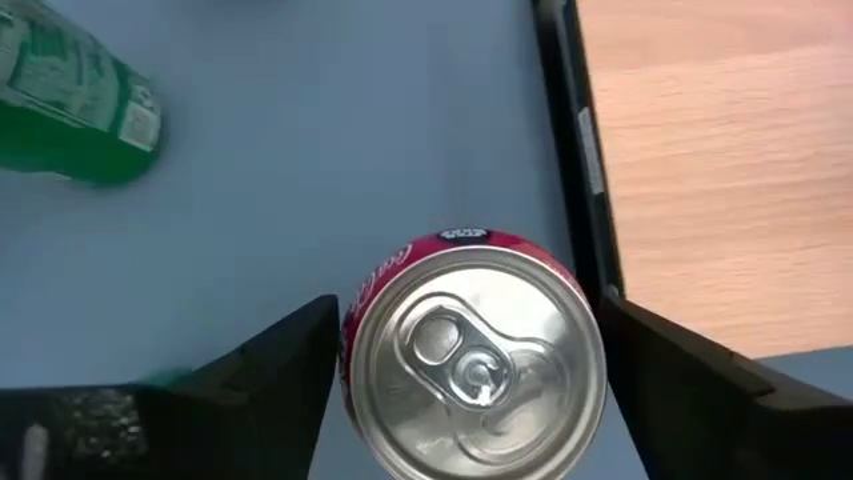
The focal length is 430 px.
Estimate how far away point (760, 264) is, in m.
0.149
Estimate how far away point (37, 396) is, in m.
0.036
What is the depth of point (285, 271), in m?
0.190
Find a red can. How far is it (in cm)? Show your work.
Pixel: (475, 386)
Edge pixels: (340, 354), (603, 354)
Size in the image = 603 − 340 = 263 px
Physical size ≈ 5.1 cm
Distance = focal length × physical size / size in the image = 430 × 5.1 / 263 = 8.3 cm
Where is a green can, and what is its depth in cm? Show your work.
Pixel: (81, 114)
Edge pixels: (81, 28), (81, 179)
Size in the image = 179 − 28 = 151 px
Physical size ≈ 5.8 cm
Distance = focal length × physical size / size in the image = 430 × 5.8 / 151 = 16.5 cm
